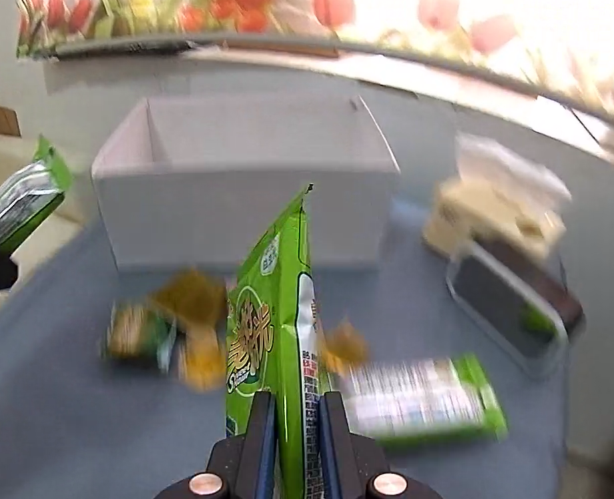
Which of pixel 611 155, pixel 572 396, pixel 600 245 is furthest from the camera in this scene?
pixel 572 396

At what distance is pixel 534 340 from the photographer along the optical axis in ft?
1.034

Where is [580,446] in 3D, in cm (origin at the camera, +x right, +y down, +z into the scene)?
(67.3, 44.9, 74.5)

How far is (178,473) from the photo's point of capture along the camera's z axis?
0.845ft

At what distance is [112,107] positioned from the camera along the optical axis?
0.812 meters

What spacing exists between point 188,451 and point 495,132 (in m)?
0.538

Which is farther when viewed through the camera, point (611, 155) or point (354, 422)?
point (611, 155)

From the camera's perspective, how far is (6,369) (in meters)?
0.309

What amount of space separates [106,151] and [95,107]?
57.8 cm

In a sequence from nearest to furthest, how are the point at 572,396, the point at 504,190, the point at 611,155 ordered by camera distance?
the point at 504,190, the point at 611,155, the point at 572,396

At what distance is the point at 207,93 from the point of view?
2.289ft

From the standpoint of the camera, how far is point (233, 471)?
74mm

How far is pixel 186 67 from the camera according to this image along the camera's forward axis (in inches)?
26.89

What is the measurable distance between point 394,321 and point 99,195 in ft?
1.006

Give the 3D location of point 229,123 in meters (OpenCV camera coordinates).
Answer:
(-0.102, -0.170, 0.526)

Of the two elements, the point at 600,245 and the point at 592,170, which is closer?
the point at 592,170

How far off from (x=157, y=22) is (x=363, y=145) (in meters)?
0.427

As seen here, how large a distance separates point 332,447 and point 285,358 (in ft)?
0.114

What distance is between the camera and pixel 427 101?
0.546m

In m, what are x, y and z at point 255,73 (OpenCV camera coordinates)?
(-0.083, -0.295, 0.636)

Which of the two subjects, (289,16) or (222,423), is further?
(289,16)

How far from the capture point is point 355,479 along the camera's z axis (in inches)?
2.71

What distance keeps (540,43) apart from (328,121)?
314mm
